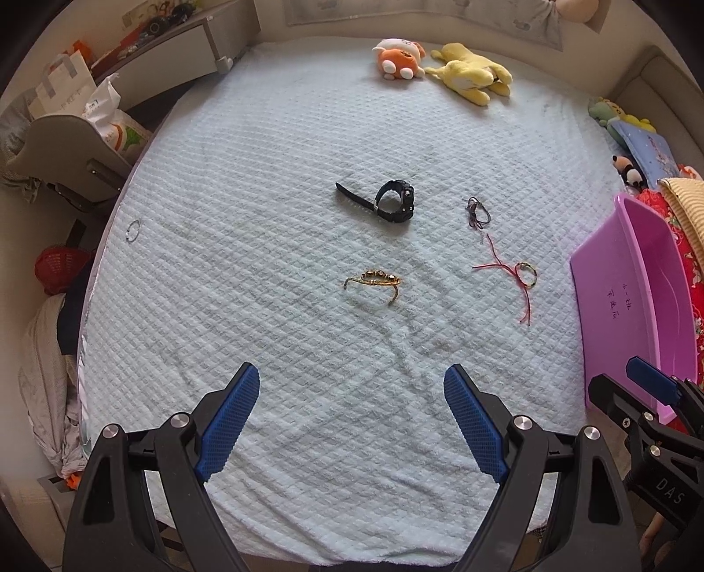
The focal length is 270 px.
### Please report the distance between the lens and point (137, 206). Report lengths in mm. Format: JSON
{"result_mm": 441}

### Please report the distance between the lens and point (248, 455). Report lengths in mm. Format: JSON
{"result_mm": 309}

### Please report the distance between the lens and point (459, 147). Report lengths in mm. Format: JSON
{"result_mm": 472}

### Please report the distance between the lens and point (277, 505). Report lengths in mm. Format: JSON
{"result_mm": 284}

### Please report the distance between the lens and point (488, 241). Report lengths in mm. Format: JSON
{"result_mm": 405}

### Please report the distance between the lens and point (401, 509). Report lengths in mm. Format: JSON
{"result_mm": 286}

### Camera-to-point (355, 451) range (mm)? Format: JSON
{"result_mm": 316}

